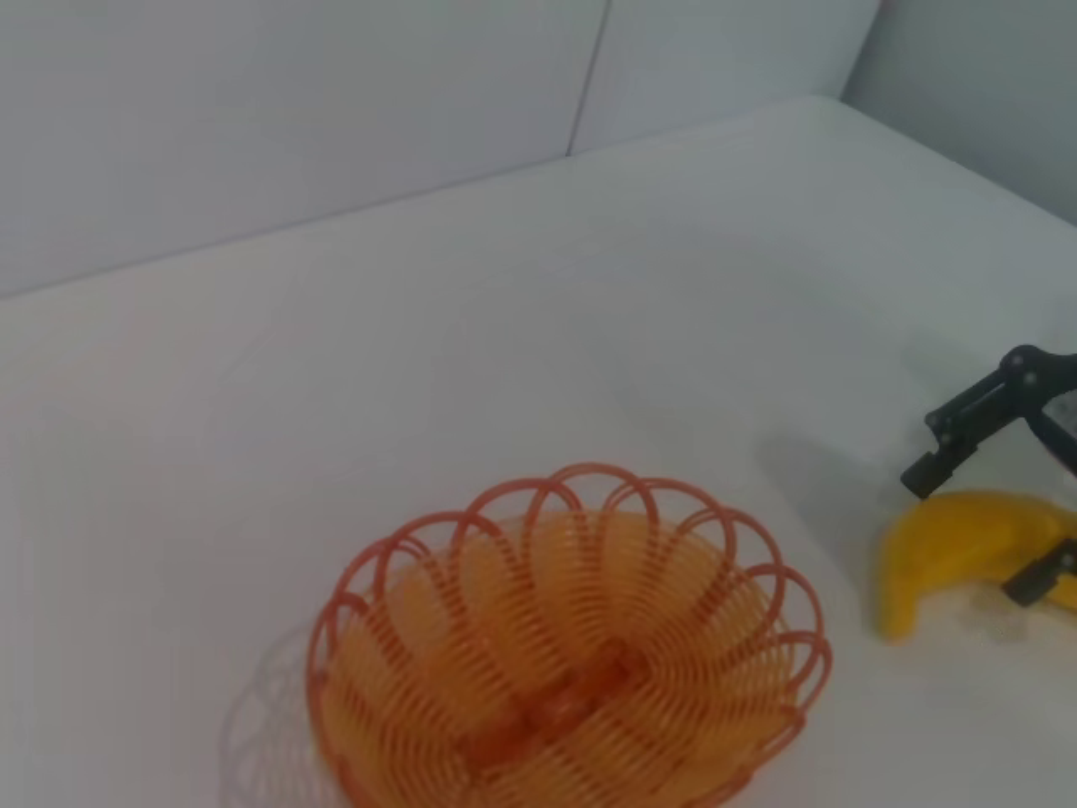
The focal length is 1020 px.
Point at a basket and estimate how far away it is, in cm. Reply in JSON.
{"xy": [566, 652], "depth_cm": 36.5}
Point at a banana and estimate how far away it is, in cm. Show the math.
Location: (963, 537)
Edge pixels: (935, 496), (982, 580)
Span in the image = sqrt((982 - 935)^2 + (580 - 496)^2) = 96 px
True span: about 3.9 cm
Depth = focal length * true span / span in the image = 1020 * 3.9 / 96 = 41.4 cm
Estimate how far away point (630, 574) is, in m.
0.388
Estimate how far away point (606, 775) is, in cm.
33.1
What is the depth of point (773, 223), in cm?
69.1
